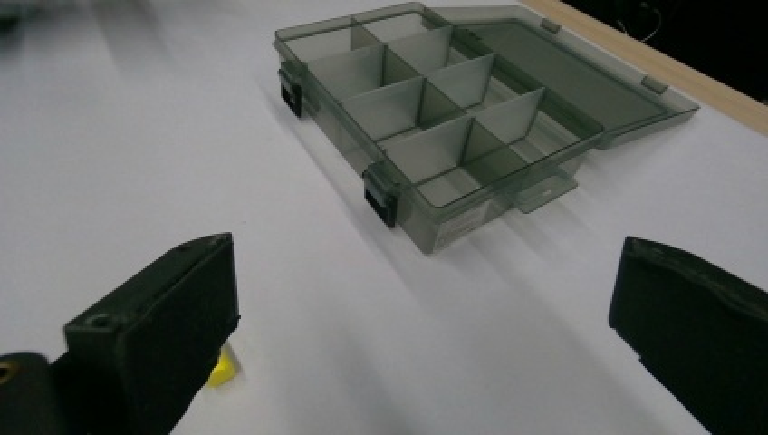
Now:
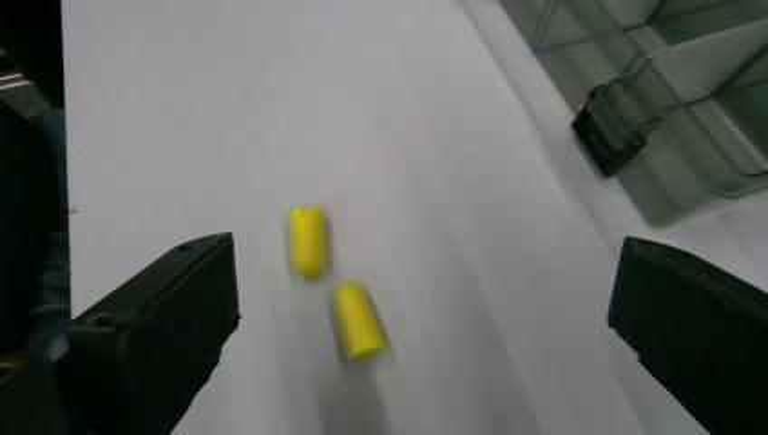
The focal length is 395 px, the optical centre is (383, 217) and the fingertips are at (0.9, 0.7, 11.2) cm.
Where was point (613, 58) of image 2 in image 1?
[370, 154]
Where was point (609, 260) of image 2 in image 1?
[404, 288]
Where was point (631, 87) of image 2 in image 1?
[380, 168]
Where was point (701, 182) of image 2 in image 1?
[426, 217]
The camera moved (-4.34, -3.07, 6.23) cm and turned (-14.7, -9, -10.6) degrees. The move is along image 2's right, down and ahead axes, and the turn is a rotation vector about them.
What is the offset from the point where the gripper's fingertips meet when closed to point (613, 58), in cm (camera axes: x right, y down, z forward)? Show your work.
Match in image 1: (370, 154)
Lens distortion: small
With the camera's turn undone = (370, 154) rotated by (14.7, 9, 10.6) degrees = (457, 47)
Parallax in x = 457 − 613 = -156 px
Pixels from centre = 457 − 383 = 74 px
Depth = (focal length × move right − pixels from centre × move ahead) / parallax = (395 × (-4.34) − 74 × 6.23) / (-156) = (-1714.3 − 461.02) / (-156) = -2175.32 / (-156) = 13.9 cm
Right of the camera = (x − centre x) × depth / focal length = (613 − 383) × 13.9 / 395 = 8.1 cm
Down from the camera = (y − centre y) × depth / focal length = (58 − 217) × 13.9 / 395 = -5.6 cm
From the fingertips = (right, down, depth) − fingertips = (8.1, -5.6, 13.9) − (0.9, 0.7, 11.2) = (7.2, -6.3, 2.7) cm
Between the fingers? no
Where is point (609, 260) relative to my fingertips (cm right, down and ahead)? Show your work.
Match in image 1: (404, 288)
Lens distortion: small
With the camera's turn undone = (404, 288) rotated by (14.7, 9, 10.6) degrees = (462, 195)
Parallax in x = 462 − 609 = -147 px
Pixels from centre = 462 − 383 = 79 px
Depth = (focal length × move right − pixels from centre × move ahead) / parallax = (395 × (-4.34) − 79 × 6.23) / (-147) = (-1714.3 − 492.17) / (-147) = -2206.47 / (-147) = 15.0 cm
Right of the camera = (x − centre x) × depth / focal length = (609 − 383) × 15.0 / 395 = 8.6 cm
Down from the camera = (y − centre y) × depth / focal length = (260 − 217) × 15.0 / 395 = 1.6 cm
From the fingertips = (right, down, depth) − fingertips = (8.6, 1.6, 15.0) − (0.9, 0.7, 11.2) = (7.7, 0.9, 3.8) cm
Between the fingers? no
